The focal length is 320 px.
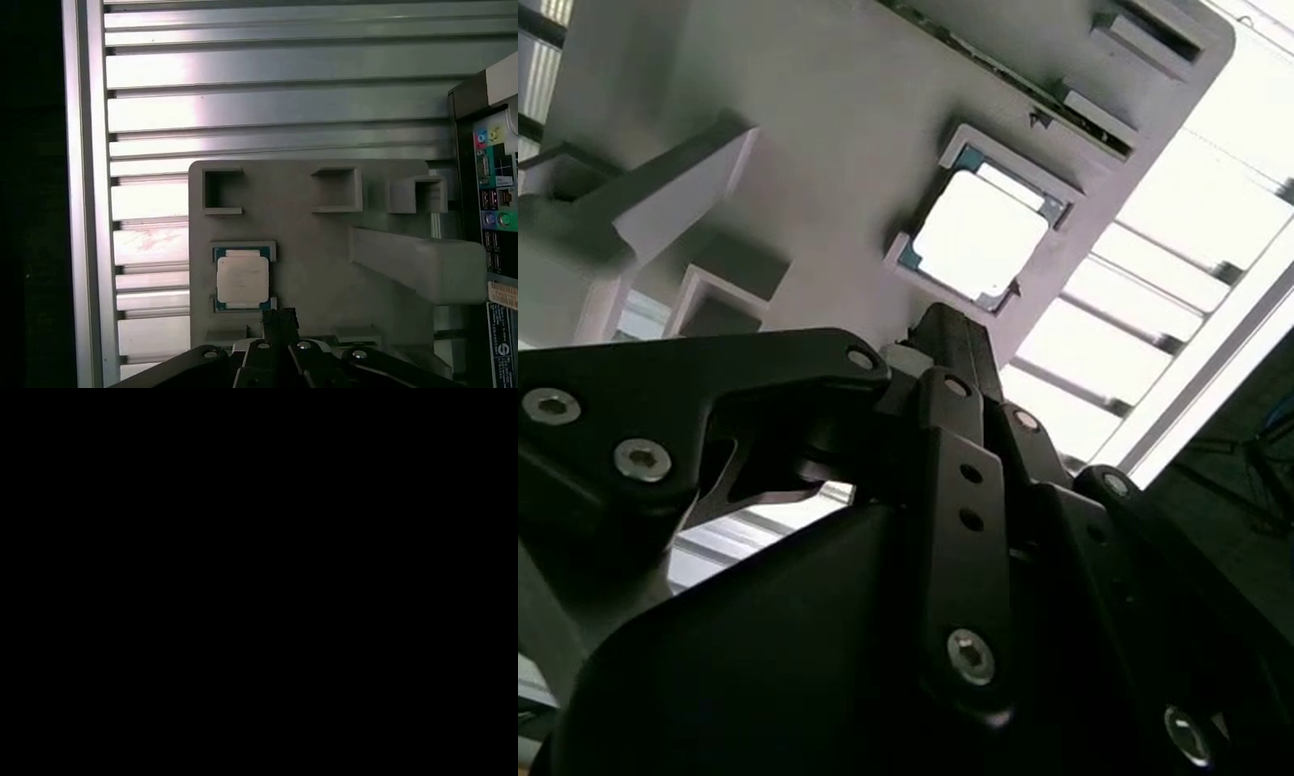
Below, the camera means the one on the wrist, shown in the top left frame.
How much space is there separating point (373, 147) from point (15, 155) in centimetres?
123.7

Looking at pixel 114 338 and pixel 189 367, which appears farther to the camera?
pixel 114 338

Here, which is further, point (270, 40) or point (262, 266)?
point (270, 40)

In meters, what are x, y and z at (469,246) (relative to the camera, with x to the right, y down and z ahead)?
(0.100, 0.023, 0.149)

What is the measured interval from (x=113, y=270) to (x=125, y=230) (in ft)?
0.120

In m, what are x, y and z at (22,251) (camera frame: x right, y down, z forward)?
(-0.807, 0.185, 1.090)

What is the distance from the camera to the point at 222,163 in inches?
11.27

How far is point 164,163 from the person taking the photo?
0.290 metres

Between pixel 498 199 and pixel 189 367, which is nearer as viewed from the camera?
pixel 189 367

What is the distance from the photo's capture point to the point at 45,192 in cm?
109.6

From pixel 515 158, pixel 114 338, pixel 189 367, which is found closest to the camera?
pixel 189 367

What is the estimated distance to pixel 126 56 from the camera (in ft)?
0.957

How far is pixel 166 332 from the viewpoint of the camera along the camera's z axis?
0.285m

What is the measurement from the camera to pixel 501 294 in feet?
0.857

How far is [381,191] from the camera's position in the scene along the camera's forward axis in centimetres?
28.9

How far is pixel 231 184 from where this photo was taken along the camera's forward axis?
28.5 cm

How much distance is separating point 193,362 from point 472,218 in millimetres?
279

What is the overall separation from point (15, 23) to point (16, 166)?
48.9cm

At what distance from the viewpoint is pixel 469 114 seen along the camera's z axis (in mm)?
266

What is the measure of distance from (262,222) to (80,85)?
0.678ft

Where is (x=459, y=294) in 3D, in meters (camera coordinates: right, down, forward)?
(0.094, 0.045, 0.147)

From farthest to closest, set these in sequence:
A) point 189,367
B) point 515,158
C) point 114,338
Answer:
point 114,338, point 515,158, point 189,367

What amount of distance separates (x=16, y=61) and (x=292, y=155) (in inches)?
48.64
